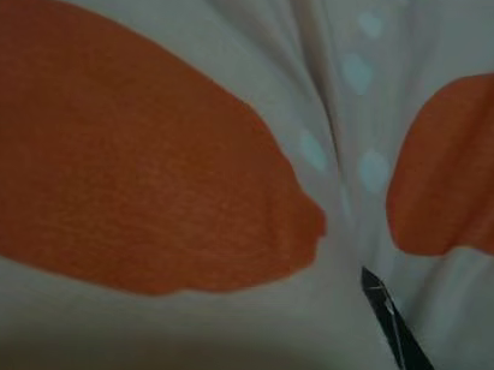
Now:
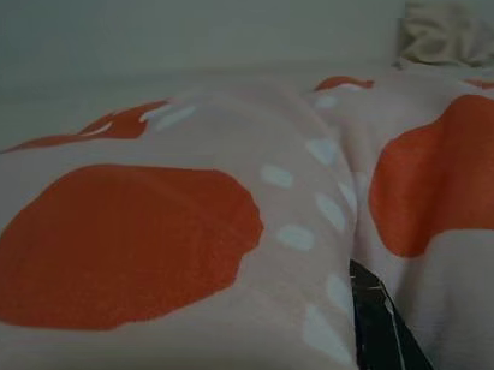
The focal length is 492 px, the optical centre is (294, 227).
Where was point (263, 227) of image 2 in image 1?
moved
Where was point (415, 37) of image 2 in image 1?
out of view
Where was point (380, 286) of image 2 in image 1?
on the gripper
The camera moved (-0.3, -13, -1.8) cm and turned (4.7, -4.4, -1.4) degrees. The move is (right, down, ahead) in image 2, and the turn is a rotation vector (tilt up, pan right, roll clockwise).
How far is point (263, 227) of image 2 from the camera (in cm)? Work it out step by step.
Same point in image 1: it moved, so can't triangulate
Depth by eye ≈ 7.4 cm
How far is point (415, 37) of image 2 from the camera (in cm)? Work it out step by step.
Same point in image 1: out of view, so can't triangulate
Depth by eye ≈ 92.5 cm
